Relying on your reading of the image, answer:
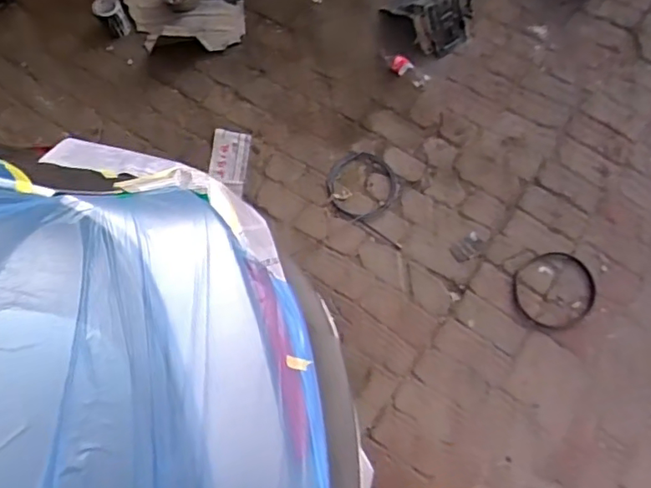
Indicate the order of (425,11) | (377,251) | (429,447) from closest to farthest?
(429,447), (377,251), (425,11)

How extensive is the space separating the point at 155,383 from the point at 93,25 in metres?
2.078

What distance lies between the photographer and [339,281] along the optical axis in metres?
1.863

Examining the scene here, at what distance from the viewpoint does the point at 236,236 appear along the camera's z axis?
66.1 cm

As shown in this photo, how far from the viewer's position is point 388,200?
1924mm

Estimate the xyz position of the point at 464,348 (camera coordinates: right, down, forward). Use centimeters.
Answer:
(44.2, 33.2, 175.4)

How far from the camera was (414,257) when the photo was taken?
6.100ft

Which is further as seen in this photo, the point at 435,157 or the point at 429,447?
the point at 435,157

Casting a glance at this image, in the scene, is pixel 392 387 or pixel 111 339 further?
pixel 392 387

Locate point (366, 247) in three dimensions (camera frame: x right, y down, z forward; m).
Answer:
(0.139, 0.013, 1.870)

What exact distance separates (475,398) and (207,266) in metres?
1.352

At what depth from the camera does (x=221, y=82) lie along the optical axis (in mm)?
2070

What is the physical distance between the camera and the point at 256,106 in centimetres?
209.5

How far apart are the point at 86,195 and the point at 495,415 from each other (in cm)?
149.9

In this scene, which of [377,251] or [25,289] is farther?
[377,251]

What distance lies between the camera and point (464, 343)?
1756 mm

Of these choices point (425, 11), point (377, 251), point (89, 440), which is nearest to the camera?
point (89, 440)

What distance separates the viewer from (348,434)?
2.997ft

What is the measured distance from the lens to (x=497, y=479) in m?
1.673

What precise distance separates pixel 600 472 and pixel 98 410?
1.685 meters

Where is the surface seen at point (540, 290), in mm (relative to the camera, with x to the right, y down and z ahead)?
(721, 156, 1850)

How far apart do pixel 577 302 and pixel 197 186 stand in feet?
5.150

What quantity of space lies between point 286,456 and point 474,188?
1554 mm
